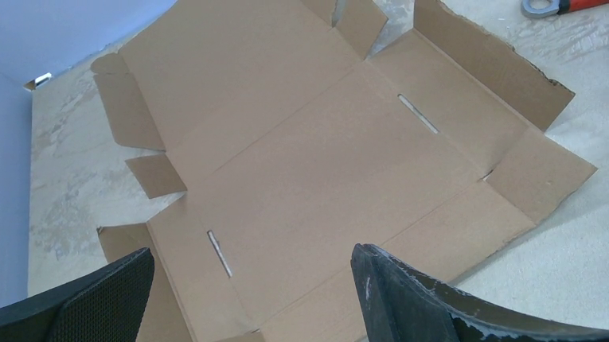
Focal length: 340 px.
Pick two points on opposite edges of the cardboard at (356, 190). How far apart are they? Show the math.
Physical span ≈ 38.4 cm
Edges: (146, 190), (573, 190)
Span in pixels = 573 - 146 = 427 px
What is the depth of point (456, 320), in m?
0.077
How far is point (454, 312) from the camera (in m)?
0.080
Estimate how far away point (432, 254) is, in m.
0.298
